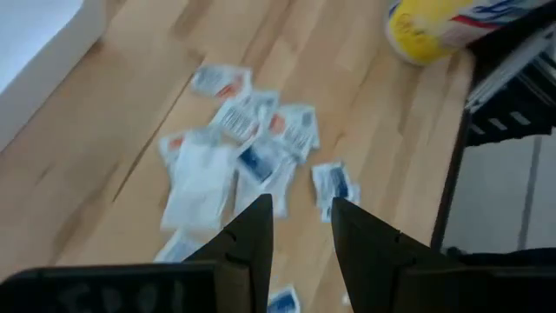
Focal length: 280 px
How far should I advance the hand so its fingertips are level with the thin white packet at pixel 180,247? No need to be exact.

About 5 in.

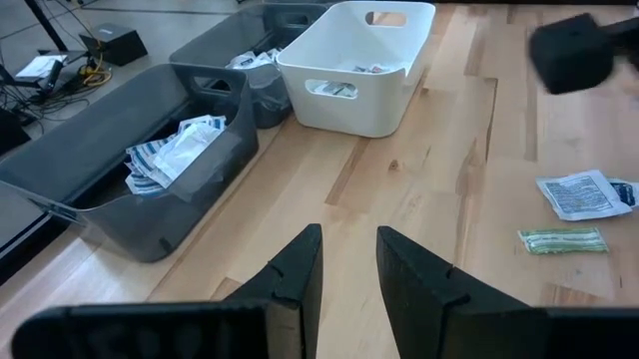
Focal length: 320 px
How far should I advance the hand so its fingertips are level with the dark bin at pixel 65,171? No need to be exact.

About 8 in.

